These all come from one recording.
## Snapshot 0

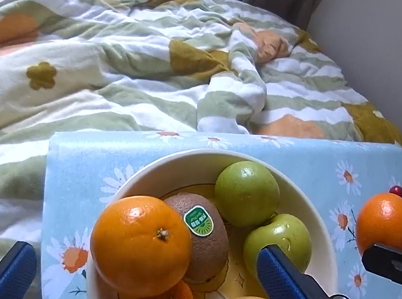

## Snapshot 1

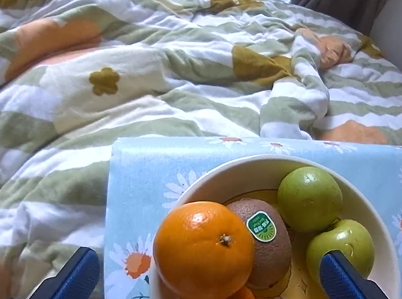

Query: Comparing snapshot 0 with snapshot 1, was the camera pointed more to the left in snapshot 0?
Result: no
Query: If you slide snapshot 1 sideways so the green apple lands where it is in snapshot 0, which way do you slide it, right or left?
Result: left
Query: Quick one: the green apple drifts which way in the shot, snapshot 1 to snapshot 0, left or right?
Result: left
